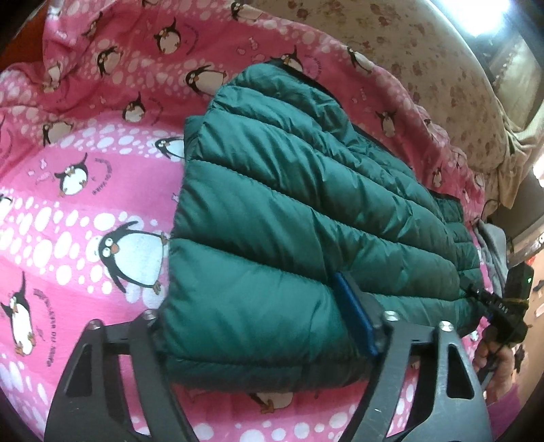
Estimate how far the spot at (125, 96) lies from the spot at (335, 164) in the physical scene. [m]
They're about 0.291 m apart.
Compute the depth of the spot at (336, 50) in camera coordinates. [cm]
Close to 21.6 cm.
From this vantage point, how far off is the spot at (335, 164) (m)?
0.129 m, roughly.
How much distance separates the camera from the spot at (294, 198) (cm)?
11.2 cm, roughly.
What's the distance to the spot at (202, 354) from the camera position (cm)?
The depth is 6.9 cm.
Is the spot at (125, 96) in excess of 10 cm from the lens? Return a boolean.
True
